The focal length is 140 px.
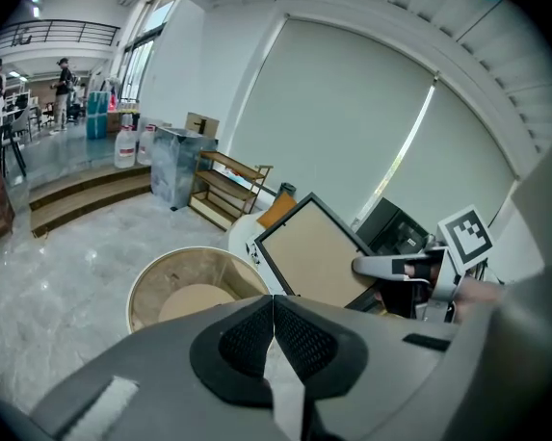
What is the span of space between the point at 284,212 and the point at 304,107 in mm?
1106

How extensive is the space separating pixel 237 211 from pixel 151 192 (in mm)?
1131

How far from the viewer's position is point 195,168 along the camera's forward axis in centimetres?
136.5

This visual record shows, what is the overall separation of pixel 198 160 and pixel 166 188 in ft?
1.564

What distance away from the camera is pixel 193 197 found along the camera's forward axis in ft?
4.824

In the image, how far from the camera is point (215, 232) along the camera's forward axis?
4.701ft

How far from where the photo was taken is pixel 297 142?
143.6 centimetres

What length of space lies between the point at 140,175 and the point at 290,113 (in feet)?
6.584

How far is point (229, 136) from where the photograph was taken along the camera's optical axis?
5.175 feet

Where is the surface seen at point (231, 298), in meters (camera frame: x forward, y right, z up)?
(0.794, -0.266, -0.470)

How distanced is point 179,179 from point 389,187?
2113 millimetres

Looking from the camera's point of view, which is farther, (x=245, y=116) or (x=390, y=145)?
(x=245, y=116)

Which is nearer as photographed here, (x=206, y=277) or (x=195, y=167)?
(x=206, y=277)

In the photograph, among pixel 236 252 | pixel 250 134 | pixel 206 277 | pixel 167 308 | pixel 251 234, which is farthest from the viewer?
pixel 250 134

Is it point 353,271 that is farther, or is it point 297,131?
point 297,131

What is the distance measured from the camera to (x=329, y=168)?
1.423m

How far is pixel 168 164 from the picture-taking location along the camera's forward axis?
3.888ft

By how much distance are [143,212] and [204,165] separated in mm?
835

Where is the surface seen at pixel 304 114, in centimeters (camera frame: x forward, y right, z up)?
(129.8, 30.1, 109.0)

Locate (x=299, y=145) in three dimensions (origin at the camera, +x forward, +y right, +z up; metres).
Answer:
(1.442, 0.247, 0.789)

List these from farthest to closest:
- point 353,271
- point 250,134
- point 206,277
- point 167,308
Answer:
point 250,134 > point 206,277 > point 167,308 > point 353,271

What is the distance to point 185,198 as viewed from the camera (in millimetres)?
1468

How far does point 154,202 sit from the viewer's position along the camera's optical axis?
53.44 inches
